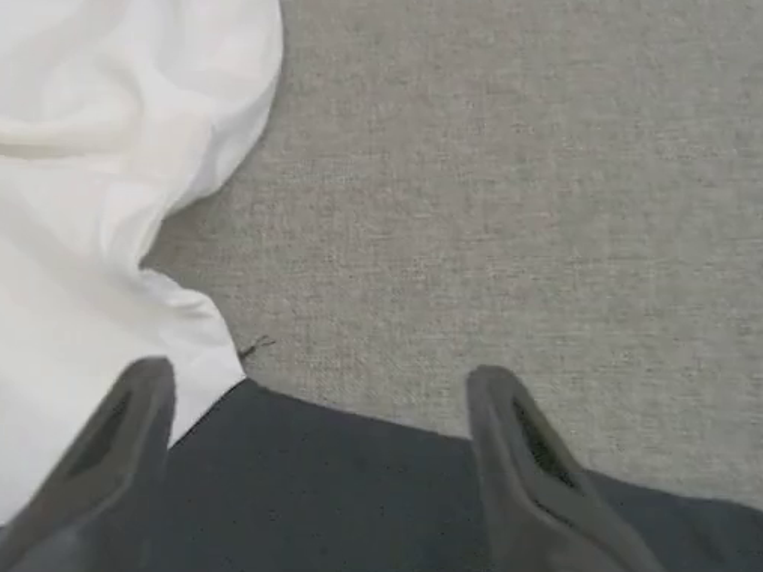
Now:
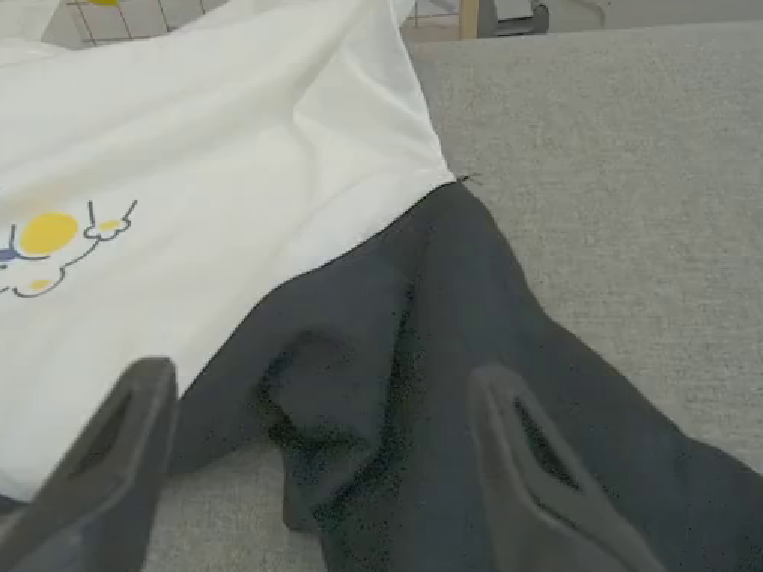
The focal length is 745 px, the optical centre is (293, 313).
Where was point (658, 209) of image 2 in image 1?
[711, 91]
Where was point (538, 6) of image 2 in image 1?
out of view
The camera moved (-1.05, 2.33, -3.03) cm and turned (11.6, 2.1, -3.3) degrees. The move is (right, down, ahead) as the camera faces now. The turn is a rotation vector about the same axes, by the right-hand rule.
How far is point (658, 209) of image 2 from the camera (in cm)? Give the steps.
In image 1: (711, 91)
Lens distortion: small
Corrected for the turn = (711, 91) rotated by (-11.6, -2.1, 3.3) degrees = (669, 273)
Shift in y = 273 - 209 = 64 px
Pixels from centre = 273 - 313 = -40 px
Depth = (focal length × move down - pixels from centre × move ahead) / shift = (745 × 2.33 - (-40) × (-3.03)) / 64 = (1735.85 - 121.2) / 64 = 1614.65 / 64 = 25.2 cm
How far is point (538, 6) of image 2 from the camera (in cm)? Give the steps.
In image 1: out of view, so can't triangulate
Estimated depth ≈ 88.4 cm
